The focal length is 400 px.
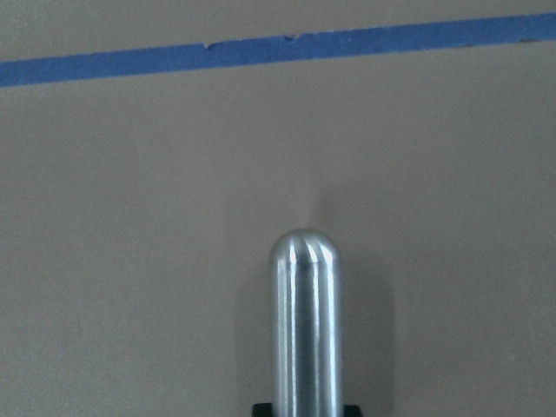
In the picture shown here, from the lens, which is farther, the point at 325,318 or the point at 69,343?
the point at 69,343

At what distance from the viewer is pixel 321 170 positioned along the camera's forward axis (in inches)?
6.16

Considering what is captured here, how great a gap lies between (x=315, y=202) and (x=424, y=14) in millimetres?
81

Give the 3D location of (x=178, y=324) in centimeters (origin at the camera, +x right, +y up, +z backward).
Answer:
(-4.0, -4.6, -16.4)

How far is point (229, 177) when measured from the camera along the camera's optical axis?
0.516ft

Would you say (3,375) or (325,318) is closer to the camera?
(325,318)

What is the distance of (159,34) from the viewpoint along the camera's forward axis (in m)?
0.156

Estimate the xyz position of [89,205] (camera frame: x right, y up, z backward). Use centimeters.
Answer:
(-7.6, 0.2, -16.2)

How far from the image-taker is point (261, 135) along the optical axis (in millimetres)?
156

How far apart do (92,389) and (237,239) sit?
0.291 feet

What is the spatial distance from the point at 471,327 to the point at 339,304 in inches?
2.12

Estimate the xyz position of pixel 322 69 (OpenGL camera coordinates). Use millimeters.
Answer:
(17, 54, -154)

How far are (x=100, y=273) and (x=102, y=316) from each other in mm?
18

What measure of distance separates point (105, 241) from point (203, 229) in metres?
0.041

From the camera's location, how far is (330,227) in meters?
0.158

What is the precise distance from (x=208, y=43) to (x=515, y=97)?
0.388ft

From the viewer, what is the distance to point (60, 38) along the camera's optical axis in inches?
6.22

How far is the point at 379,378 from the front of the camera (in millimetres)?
162

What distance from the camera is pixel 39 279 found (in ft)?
0.544

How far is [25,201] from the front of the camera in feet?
0.537
